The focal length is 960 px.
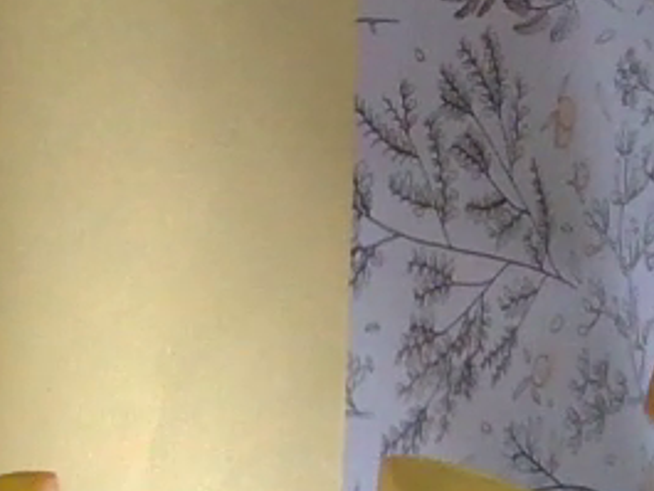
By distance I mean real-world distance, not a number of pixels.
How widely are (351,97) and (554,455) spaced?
0.448ft

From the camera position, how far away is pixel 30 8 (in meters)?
0.139

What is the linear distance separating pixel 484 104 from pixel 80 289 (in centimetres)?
12.1

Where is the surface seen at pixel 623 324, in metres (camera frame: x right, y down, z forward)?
(0.089, 0.023, 0.309)

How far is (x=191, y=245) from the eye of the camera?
0.558 ft

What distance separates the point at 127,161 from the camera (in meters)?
0.157

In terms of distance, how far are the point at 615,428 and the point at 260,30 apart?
0.195m

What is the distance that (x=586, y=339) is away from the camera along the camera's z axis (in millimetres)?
291

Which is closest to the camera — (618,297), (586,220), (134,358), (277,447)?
(134,358)

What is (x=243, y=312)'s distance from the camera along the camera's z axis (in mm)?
182

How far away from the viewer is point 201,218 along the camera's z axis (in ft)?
0.561

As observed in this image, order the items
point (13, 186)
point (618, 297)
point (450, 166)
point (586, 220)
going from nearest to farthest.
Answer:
1. point (13, 186)
2. point (450, 166)
3. point (586, 220)
4. point (618, 297)

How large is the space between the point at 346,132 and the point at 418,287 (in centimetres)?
4.5

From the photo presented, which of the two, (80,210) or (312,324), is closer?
(80,210)

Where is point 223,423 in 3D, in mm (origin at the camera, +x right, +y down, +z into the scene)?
(-20, 33, 182)

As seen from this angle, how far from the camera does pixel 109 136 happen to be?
15.3 centimetres

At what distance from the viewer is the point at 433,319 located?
230mm

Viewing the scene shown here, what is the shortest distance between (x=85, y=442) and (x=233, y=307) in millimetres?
38

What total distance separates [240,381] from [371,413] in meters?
0.043

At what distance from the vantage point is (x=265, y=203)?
18.3cm

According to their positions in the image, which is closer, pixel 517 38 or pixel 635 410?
pixel 517 38

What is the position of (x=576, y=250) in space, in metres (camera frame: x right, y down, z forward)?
(0.069, 0.001, 0.280)

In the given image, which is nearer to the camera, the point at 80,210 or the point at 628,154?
the point at 80,210
